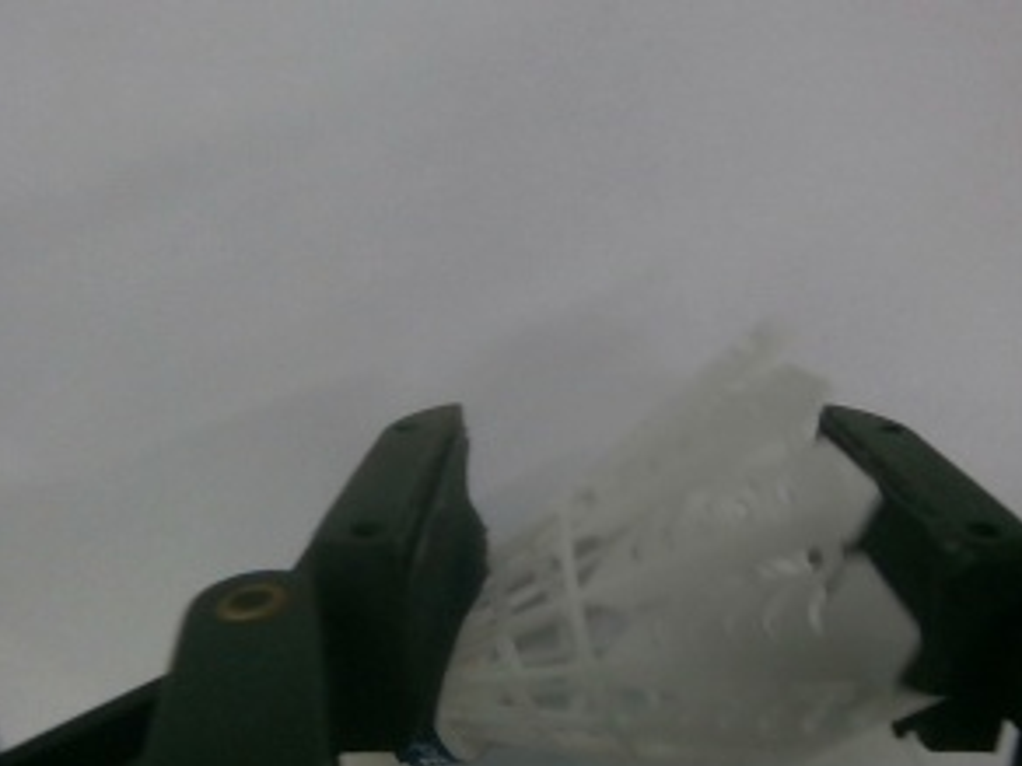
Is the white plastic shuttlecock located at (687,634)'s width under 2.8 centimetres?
no
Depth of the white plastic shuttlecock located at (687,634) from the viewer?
about 84 millimetres
